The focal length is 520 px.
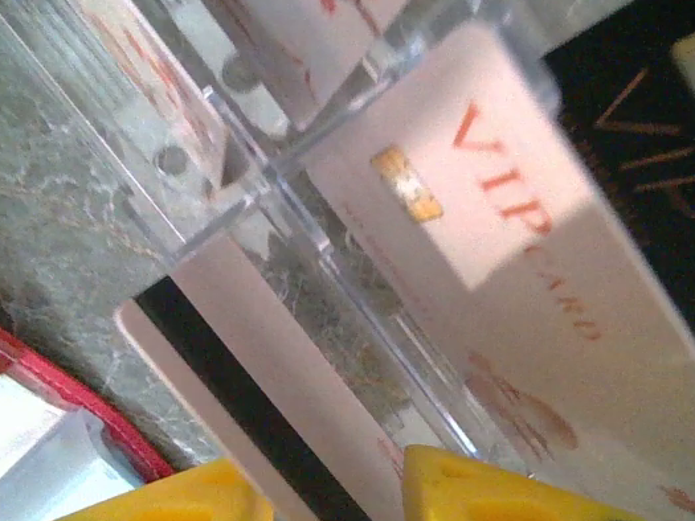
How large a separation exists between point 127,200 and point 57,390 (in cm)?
4.7

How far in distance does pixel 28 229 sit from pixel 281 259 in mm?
59

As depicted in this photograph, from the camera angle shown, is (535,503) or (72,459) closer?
(535,503)

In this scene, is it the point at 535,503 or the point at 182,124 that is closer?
the point at 535,503

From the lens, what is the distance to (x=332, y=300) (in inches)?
4.85

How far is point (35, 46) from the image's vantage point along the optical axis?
0.111 m

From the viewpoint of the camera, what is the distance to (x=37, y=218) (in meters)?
0.117

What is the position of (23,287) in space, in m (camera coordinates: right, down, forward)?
(-0.076, 0.006, 0.119)

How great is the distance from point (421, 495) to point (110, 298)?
0.280 ft

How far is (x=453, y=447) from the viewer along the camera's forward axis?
0.131 meters

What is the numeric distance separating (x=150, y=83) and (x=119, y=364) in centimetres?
6.6

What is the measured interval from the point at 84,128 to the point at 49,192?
0.65 inches

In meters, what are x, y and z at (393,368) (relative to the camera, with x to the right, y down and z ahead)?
(0.011, 0.027, 0.127)

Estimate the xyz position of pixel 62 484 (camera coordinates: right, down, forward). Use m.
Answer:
(-0.066, 0.052, 0.116)

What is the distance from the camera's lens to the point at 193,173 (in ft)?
0.384

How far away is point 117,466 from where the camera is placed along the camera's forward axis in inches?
4.61

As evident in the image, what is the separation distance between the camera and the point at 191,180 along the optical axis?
0.384 ft

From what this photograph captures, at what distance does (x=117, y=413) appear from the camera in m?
0.124

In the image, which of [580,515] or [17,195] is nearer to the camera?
[580,515]

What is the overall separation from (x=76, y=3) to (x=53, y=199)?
43 millimetres

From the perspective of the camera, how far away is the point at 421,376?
12.8 cm
